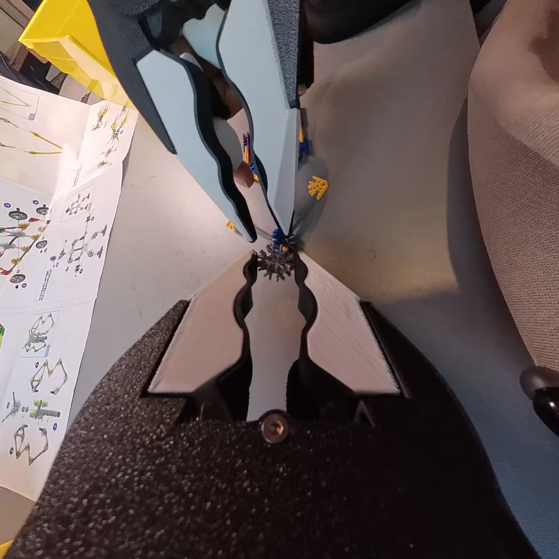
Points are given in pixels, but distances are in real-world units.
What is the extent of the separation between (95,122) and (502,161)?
0.56 m

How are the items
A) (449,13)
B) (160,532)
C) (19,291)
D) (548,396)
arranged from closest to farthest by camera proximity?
1. (160,532)
2. (548,396)
3. (449,13)
4. (19,291)

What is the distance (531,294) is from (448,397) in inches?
2.54

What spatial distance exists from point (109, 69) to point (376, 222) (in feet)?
1.01

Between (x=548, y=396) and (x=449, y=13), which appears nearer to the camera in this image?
(x=548, y=396)

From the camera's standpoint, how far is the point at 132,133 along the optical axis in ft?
1.11

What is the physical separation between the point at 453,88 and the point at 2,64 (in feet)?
2.83

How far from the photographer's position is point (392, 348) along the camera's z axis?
0.08m

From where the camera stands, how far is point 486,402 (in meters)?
0.11

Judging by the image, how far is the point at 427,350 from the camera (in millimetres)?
121

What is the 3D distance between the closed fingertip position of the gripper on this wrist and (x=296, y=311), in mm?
38

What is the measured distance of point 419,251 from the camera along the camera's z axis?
0.14 meters

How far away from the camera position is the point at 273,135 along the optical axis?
115 millimetres

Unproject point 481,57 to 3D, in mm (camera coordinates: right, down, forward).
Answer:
(106, -117, 123)

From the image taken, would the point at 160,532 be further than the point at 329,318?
No

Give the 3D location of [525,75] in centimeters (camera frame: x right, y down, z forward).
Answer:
(9.9, -8.2, 9.4)

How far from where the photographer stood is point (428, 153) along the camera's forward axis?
14.8cm

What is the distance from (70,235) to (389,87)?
420 millimetres

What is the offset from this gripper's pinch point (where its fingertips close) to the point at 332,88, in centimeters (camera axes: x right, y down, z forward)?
(4.5, -14.7, 4.5)

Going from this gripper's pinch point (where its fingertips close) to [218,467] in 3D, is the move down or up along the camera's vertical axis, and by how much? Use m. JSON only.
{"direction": "down", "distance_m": 0.051}

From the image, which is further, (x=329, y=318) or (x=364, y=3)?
(x=364, y=3)

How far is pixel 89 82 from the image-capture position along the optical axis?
359 mm

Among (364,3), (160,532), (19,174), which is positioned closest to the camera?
(160,532)

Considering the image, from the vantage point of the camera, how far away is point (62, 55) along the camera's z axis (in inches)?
11.52

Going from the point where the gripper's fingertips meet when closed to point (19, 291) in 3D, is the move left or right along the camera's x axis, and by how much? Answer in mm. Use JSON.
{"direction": "left", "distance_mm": 366}

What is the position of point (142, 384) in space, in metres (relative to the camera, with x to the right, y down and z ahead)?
(-0.038, 0.029, 0.065)

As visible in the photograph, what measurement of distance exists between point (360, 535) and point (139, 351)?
7.0 cm
